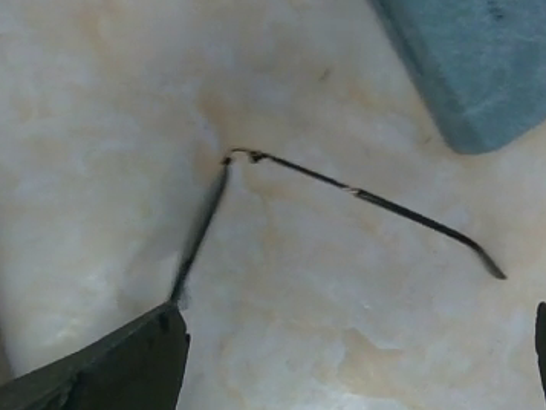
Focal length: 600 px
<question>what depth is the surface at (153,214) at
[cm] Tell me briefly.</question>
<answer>In camera coordinates, the surface at (153,214) has a depth of 25.8 centimetres.</answer>
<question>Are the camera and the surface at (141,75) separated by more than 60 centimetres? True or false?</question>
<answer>false</answer>
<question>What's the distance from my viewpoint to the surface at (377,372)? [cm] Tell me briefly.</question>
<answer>The surface at (377,372) is at a depth of 27.5 centimetres.</answer>
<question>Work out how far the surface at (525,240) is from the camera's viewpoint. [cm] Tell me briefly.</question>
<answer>The surface at (525,240) sits 28.2 centimetres from the camera.</answer>
